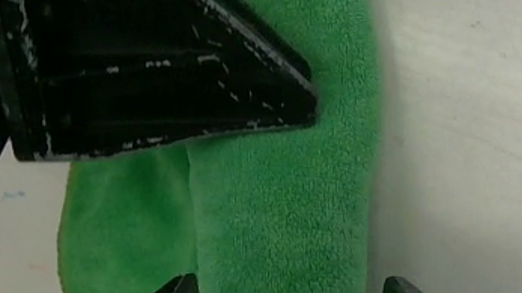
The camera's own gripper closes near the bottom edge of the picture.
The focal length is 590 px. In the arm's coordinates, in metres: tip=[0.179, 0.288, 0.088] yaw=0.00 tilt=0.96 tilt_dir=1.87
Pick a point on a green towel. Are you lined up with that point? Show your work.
Green towel: pixel (261, 214)
Spot straight below the gripper: (337, 280)
Gap right in the image: about -0.022 m
Gap up in the image: about 0.020 m
Image right, in the arm's axes = (cos(yaw), sin(yaw)) = (cos(0.00), sin(0.00)) = (1.000, 0.000)
Image up, in the arm's axes = (-sin(yaw), cos(yaw)) = (0.000, 1.000)
Move = gap right * image right + gap up * image up = -0.022 * (1.000, 0.000) + 0.020 * (0.000, 1.000) = (-0.022, 0.020) m
Goal = tip + move = (0.179, 0.288) + (-0.022, 0.020) = (0.157, 0.308) m
Length of the move = sqrt((-0.022)^2 + 0.020^2) = 0.030 m
Lined up (within 0.02 m)? 0.030 >= 0.02, so no
